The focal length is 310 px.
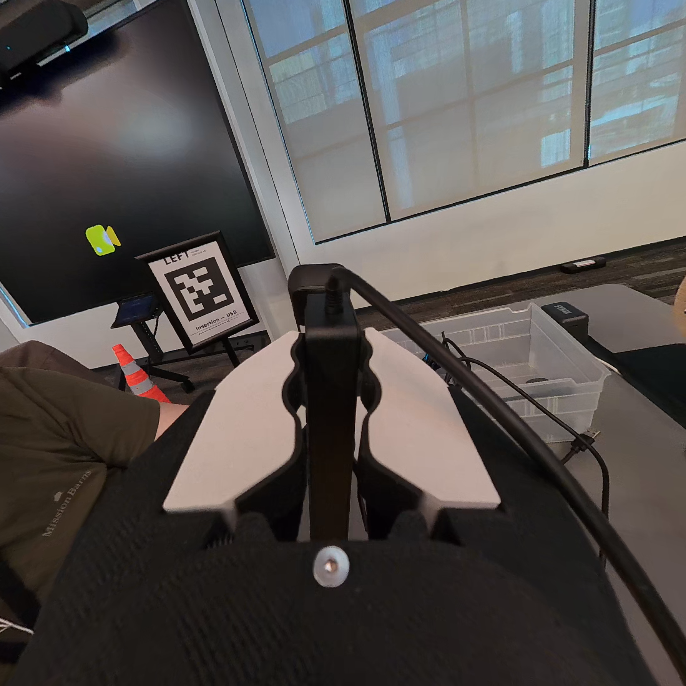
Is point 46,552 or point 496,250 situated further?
point 496,250

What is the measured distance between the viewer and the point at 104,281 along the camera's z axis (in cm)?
165.8

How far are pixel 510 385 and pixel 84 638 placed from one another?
374mm

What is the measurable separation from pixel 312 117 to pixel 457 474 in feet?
10.20

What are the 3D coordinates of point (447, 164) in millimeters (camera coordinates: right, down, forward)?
(851, -1456, 2596)

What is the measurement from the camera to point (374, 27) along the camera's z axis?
90.10 inches

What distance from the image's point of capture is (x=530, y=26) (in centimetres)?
221.1

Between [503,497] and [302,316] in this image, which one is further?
[302,316]

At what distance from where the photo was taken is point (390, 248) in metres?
2.85

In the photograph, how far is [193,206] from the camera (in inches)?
56.49

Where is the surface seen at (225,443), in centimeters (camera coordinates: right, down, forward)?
(-2.9, 2.5, 7.5)

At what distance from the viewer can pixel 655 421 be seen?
0.37 m

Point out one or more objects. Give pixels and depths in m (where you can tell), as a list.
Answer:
- clear plastic bin (526, 365)
- long black USB hub (330, 401): 0.130 m

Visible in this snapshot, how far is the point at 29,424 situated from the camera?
13.74 inches

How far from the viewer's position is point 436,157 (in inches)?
101.77

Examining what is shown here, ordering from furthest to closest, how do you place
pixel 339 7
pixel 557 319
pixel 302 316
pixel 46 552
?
pixel 339 7 → pixel 557 319 → pixel 46 552 → pixel 302 316

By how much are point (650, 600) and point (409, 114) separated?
307.0cm

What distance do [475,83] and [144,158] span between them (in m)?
2.38
